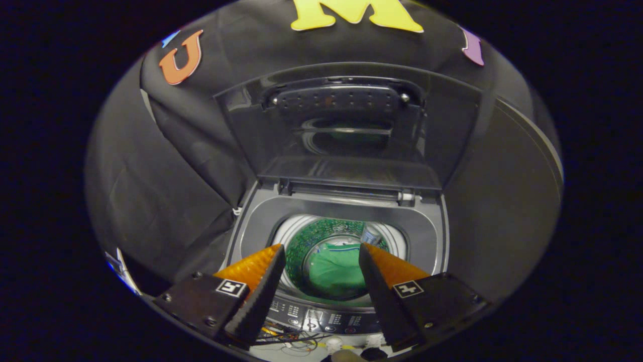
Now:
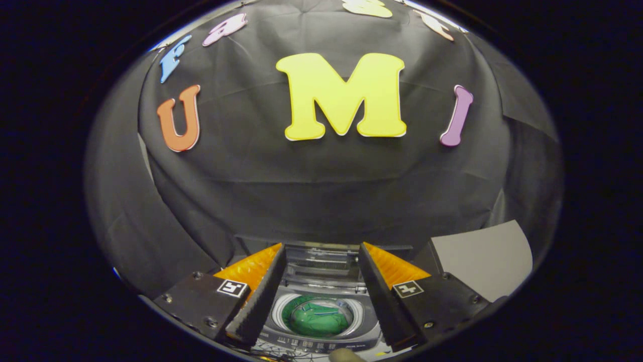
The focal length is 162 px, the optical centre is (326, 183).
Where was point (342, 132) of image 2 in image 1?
[355, 21]
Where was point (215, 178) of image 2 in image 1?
[217, 91]
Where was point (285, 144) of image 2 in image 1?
[292, 35]
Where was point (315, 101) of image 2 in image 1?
[321, 3]
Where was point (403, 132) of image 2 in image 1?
[420, 30]
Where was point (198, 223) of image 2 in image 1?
[204, 156]
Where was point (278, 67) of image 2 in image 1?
out of view
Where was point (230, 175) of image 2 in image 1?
[233, 82]
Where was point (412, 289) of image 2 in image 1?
on the gripper
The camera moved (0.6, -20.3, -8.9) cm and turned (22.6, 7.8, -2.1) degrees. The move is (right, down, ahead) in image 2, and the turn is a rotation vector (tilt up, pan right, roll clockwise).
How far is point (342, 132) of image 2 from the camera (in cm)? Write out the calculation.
Match in image 1: (355, 21)
Lens distortion: too large to triangulate
Estimated depth ≈ 43.7 cm
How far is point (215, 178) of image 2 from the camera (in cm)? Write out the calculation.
Match in image 1: (217, 91)
Lens distortion: too large to triangulate
Estimated depth ≈ 53.7 cm
